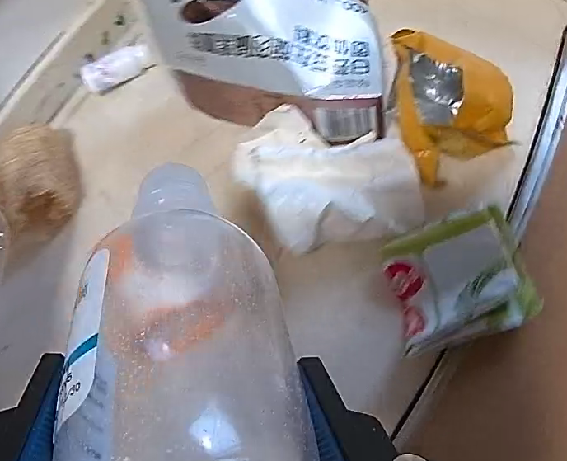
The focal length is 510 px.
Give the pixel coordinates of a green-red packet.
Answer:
[463,281]

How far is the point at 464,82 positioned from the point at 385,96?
5.0 cm

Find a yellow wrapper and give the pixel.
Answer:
(455, 101)

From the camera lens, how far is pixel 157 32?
10.31 inches

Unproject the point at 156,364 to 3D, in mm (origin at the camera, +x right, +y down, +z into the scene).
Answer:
(-23, 25, 91)

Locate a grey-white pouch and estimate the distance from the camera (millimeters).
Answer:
(264, 27), 244 millimeters

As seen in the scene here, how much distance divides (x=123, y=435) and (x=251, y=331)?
0.114 ft

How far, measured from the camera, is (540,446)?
18.0 centimetres

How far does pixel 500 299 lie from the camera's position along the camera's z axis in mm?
198

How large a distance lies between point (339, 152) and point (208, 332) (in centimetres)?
15.4

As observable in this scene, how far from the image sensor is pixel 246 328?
10.4 cm

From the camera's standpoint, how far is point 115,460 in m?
0.08

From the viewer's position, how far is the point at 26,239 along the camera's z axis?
0.31 meters

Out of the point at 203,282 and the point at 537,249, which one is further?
the point at 537,249

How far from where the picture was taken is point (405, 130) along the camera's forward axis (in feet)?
0.77

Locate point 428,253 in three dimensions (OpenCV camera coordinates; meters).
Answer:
(0.065, 0.010, 0.220)

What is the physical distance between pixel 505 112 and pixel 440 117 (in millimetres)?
35

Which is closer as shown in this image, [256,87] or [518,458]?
[518,458]

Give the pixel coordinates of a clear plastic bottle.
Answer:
[182,382]

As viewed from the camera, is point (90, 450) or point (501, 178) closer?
point (90, 450)

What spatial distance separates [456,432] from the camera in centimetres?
19.3
